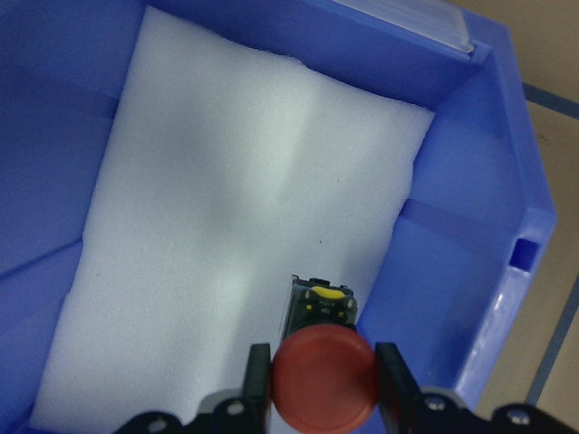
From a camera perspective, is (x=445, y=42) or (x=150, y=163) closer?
(x=445, y=42)

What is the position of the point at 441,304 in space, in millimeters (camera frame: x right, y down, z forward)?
(64, 37, 180)

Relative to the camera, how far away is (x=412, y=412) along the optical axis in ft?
0.368

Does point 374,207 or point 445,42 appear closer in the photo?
point 445,42

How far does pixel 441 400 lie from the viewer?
0.112 metres

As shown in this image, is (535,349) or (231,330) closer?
(231,330)

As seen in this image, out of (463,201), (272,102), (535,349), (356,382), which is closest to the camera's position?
(356,382)

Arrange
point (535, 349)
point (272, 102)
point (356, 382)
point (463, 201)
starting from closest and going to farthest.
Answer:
point (356, 382) → point (463, 201) → point (272, 102) → point (535, 349)

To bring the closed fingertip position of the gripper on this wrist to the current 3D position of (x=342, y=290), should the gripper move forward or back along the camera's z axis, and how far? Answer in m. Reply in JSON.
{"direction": "forward", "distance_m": 0.026}

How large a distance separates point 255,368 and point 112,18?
0.169 meters

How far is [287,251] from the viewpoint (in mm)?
251

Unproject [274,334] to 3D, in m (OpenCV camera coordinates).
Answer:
(-0.010, 0.072, 0.258)

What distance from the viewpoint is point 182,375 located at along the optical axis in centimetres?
25.8

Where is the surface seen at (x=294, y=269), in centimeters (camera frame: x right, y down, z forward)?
(0.2, 3.2, 25.3)

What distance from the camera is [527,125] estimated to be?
0.172m

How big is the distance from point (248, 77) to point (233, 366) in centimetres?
17.3

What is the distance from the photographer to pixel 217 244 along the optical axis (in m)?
0.248

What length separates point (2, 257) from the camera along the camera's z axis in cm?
17.1

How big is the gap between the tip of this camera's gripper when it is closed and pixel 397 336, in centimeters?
6.4

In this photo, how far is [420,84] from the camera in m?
0.229

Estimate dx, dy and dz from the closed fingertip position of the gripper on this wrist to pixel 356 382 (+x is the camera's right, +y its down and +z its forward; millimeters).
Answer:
(11, -1, -16)

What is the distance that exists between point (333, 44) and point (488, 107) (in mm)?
83

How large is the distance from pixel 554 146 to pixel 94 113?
0.284 meters

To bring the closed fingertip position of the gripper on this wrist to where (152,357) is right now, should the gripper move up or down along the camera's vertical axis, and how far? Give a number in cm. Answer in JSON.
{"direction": "down", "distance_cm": 2.8}

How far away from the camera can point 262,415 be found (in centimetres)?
12.2

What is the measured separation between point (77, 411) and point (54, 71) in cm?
20.3

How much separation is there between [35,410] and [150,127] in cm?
18.6
